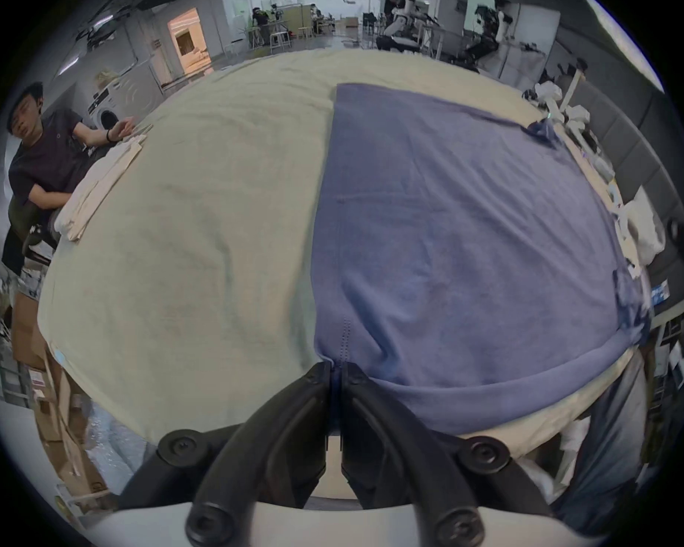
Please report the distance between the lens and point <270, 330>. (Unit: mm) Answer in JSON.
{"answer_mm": 149}
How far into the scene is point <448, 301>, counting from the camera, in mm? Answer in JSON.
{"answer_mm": 163}
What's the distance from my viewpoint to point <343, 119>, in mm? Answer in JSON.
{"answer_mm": 244}
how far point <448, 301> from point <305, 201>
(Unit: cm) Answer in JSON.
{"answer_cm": 15.5}
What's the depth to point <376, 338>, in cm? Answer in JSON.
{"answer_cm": 14.4}
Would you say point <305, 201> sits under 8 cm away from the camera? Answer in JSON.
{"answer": false}
